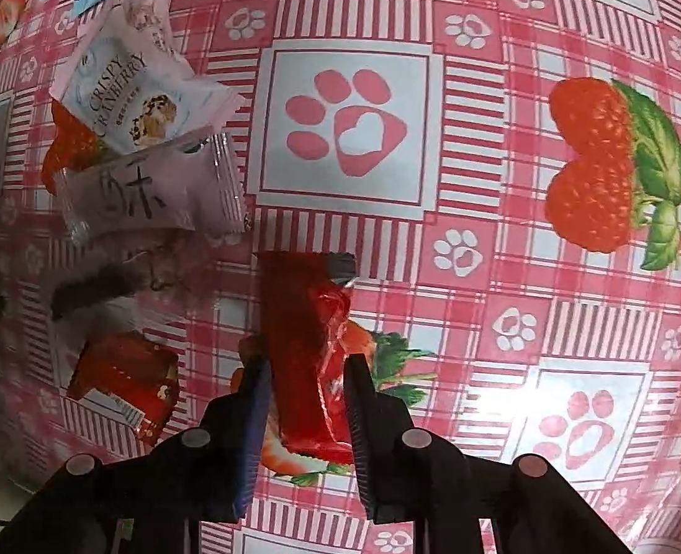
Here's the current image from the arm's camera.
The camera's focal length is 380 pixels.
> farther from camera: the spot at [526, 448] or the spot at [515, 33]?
spot at [526, 448]
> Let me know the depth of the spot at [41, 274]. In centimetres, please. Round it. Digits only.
17
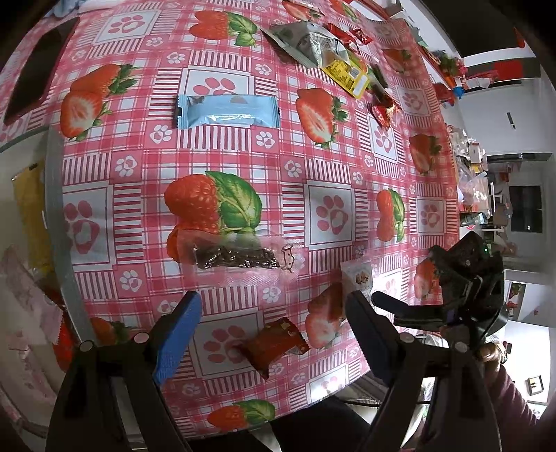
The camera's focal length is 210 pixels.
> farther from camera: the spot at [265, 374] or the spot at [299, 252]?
spot at [299, 252]
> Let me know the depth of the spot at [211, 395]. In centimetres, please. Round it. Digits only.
17
